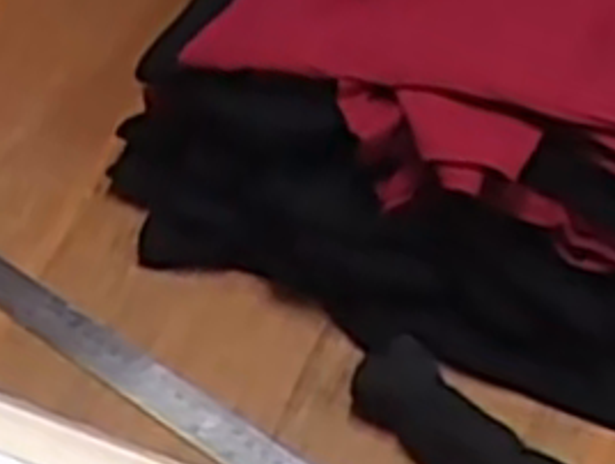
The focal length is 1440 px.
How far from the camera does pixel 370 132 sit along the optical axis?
2.584ft

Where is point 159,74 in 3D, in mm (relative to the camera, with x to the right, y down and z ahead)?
(-88, -94, 853)

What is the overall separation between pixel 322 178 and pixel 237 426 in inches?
5.75

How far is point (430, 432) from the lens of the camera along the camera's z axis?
802mm

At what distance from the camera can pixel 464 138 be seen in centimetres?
78.1

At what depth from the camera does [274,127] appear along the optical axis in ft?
2.66

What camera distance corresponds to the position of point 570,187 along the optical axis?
0.79 metres

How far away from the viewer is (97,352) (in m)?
0.83

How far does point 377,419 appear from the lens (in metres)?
0.81

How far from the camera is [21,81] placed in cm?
96.5

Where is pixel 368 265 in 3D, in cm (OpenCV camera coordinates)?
(3.5, 1.9, 82.7)

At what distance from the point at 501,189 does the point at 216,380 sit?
0.672 feet

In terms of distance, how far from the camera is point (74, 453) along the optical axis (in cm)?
61.1

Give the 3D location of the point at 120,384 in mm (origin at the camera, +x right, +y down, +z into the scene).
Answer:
(-106, 86, 820)

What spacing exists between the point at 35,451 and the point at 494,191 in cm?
29.2
